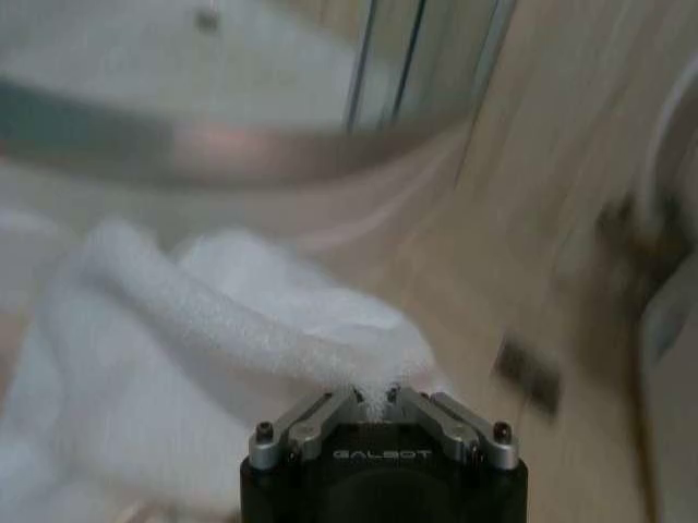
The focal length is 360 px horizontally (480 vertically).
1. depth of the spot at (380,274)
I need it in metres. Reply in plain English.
The spot at (380,274) has a depth from the camera of 0.517 metres.
